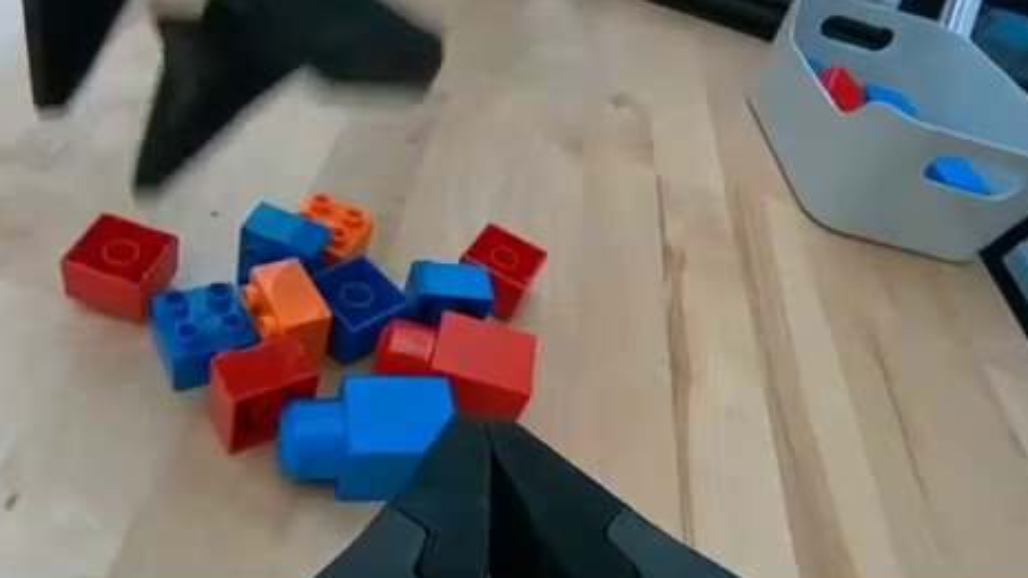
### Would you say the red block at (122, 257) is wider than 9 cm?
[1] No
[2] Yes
[1]

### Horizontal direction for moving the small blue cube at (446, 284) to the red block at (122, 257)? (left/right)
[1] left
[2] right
[1]

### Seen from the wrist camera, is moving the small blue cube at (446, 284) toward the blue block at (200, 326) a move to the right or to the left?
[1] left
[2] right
[1]

